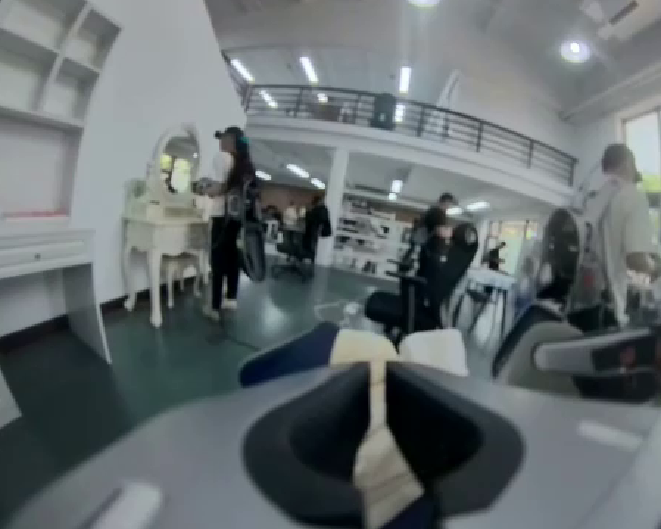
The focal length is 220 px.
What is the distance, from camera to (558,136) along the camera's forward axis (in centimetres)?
275.5

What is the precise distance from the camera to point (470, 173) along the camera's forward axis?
3.350 metres

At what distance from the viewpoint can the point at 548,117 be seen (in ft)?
9.147

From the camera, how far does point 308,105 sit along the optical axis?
399.9 centimetres

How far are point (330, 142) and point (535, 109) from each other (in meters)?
4.674

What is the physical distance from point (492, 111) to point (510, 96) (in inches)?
26.65

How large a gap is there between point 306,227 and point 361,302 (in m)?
1.286

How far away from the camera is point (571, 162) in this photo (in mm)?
2669

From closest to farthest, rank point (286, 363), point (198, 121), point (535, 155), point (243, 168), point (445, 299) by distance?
point (286, 363) < point (445, 299) < point (243, 168) < point (198, 121) < point (535, 155)

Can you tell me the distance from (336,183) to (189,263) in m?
2.809

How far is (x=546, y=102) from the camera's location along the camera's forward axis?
2.660m

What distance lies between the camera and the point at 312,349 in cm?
33.0

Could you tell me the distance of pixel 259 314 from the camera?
80.19 inches

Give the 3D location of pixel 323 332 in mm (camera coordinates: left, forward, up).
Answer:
(13, 340, -105)

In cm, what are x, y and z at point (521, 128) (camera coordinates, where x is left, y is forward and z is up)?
(-394.1, 307.9, 291.8)

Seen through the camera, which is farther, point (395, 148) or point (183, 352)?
point (395, 148)

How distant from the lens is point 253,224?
1684mm

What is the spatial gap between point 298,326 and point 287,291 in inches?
33.76

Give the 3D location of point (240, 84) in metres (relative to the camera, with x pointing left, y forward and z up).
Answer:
(2.040, 3.773, 3.670)

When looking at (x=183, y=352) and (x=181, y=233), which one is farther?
(x=181, y=233)

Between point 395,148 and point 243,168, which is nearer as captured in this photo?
point 243,168

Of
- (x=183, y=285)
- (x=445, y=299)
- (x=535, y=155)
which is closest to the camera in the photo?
(x=445, y=299)

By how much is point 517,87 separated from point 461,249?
5.241 meters
